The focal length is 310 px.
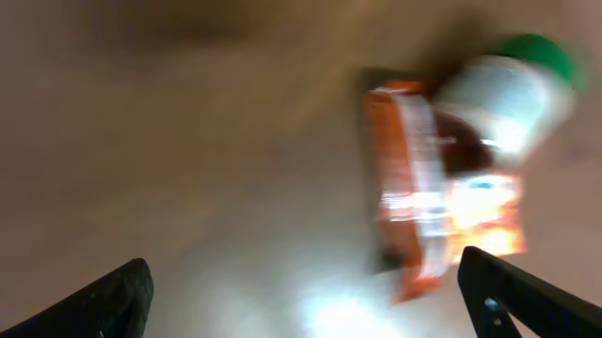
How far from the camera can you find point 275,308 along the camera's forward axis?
24.9cm

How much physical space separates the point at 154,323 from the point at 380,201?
0.203m

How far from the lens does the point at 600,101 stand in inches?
11.16

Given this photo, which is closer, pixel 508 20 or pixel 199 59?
pixel 199 59

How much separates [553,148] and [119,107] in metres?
0.370

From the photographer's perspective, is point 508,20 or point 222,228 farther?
point 508,20

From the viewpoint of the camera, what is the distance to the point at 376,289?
0.263 m

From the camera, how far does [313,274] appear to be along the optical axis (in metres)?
0.252

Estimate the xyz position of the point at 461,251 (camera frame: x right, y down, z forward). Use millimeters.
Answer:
(127, 65, 237)

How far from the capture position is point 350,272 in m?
0.257

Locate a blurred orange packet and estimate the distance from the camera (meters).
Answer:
[424,216], 0.225 meters

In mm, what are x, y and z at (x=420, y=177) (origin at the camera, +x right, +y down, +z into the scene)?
(90, 7, 223)

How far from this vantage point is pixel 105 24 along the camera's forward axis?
209mm

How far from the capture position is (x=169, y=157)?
0.736 ft

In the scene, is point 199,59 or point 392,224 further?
point 392,224

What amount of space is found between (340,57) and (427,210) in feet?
0.442

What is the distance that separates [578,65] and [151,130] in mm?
371

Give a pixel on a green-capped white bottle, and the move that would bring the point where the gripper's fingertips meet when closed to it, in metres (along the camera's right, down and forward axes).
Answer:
[513,84], offset (0.142, -0.089, 0.104)

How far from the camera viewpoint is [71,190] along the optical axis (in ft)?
0.705
